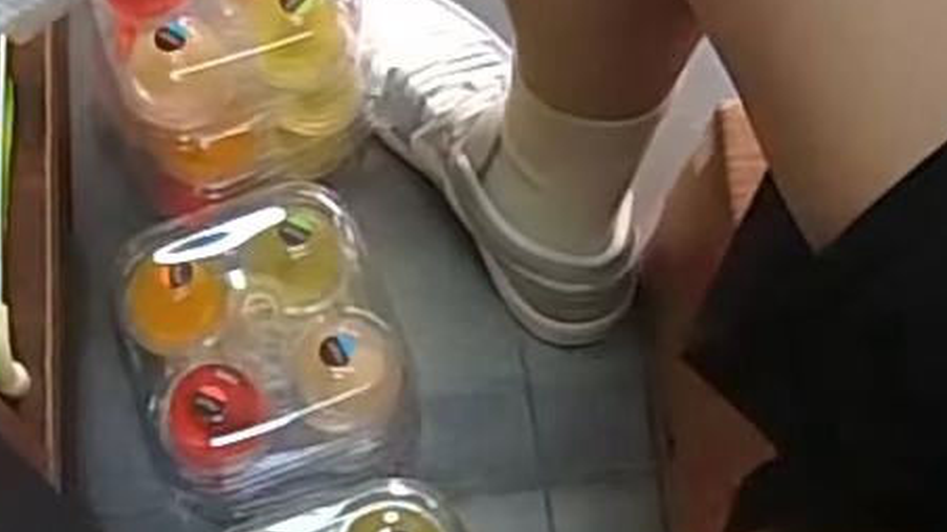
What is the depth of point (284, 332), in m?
0.61
